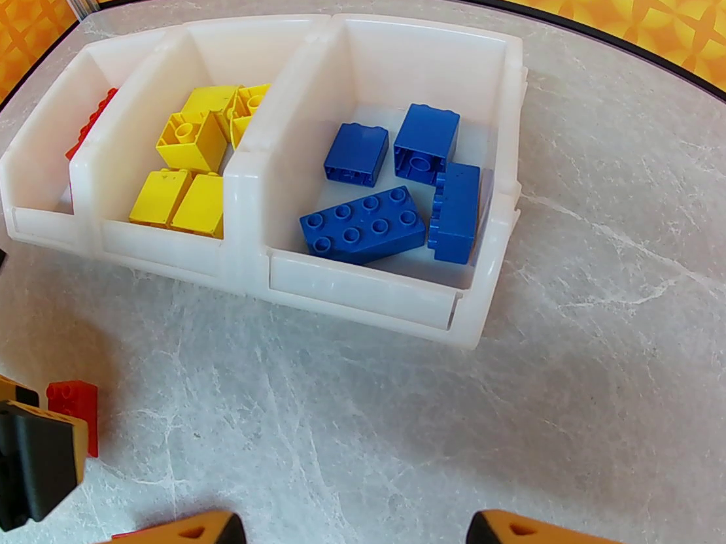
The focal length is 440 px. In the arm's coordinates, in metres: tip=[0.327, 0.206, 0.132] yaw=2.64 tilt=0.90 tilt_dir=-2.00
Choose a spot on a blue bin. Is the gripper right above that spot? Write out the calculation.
Blue bin: pixel (470, 310)
Where the gripper would land: (374, 501)
Offset right in the image: about 0.046 m
Offset up in the image: about 0.082 m
Image right, in the arm's axes = (cos(yaw), sin(yaw)) = (cos(2.64), sin(2.64)) = (-0.877, 0.481)
Image up, in the arm's axes = (-sin(yaw), cos(yaw)) = (-0.481, -0.877)
Move = offset right * image right + offset up * image up = 0.046 * (-0.877, 0.481) + 0.082 * (-0.481, -0.877) = (-0.080, -0.050) m
New position = tip + move = (0.327, 0.206) + (-0.080, -0.050) = (0.247, 0.156) m
Distance to move = sqrt((-0.080)^2 + (-0.050)^2) = 0.094 m
Lined up (within 0.02 m)? 0.094 >= 0.02, so no
